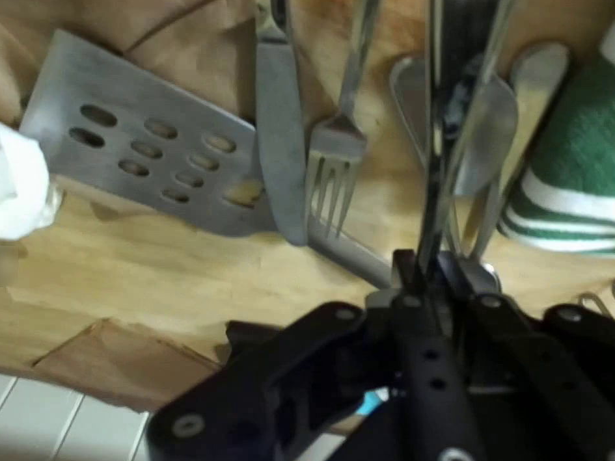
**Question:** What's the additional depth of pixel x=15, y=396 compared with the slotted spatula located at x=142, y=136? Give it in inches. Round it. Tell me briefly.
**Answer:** Estimated 14 in.

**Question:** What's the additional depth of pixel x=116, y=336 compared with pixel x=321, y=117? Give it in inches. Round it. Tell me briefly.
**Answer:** Estimated 8 in.

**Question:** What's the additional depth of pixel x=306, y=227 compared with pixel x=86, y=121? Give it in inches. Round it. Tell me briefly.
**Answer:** Estimated 2 in.

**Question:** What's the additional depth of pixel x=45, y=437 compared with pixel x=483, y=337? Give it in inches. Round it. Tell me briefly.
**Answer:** Estimated 18 in.

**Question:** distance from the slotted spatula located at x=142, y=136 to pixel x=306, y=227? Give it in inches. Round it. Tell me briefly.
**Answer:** I'd say 4 in.

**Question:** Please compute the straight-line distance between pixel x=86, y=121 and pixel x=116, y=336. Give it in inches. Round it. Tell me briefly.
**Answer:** Close to 10 in.

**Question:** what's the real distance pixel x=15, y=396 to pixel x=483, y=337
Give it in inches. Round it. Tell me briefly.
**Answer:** About 25 in, straight-line.

